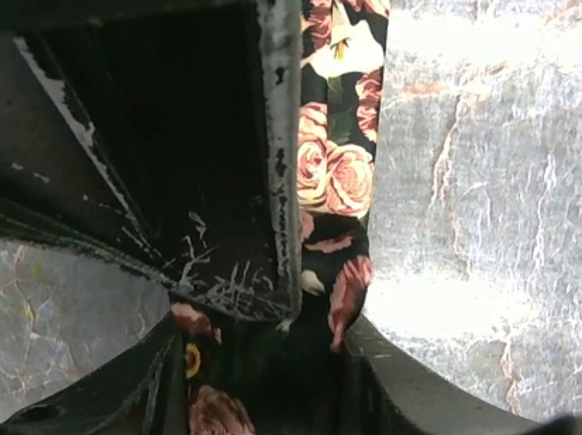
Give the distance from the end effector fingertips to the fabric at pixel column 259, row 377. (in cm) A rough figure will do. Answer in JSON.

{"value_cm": 4}

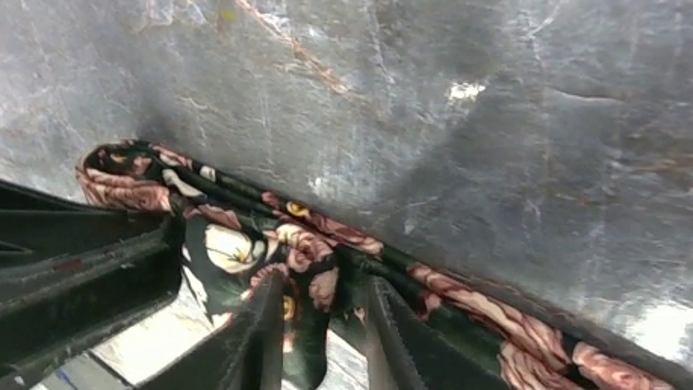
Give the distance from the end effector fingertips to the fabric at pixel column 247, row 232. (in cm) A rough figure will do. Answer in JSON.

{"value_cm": 3}

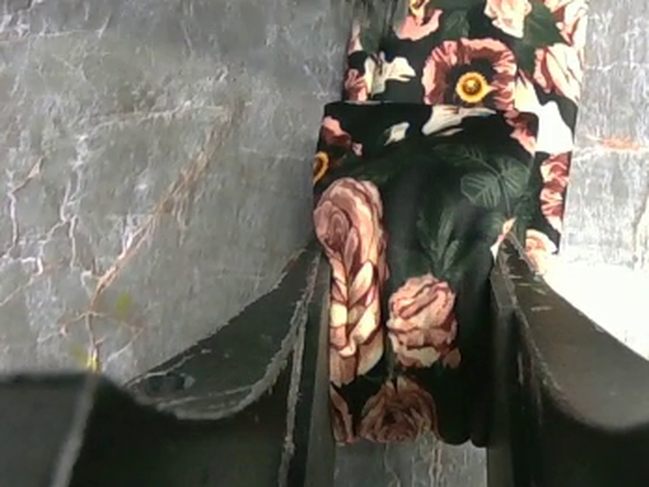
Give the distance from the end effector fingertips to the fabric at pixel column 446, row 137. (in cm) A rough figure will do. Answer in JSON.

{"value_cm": 3}

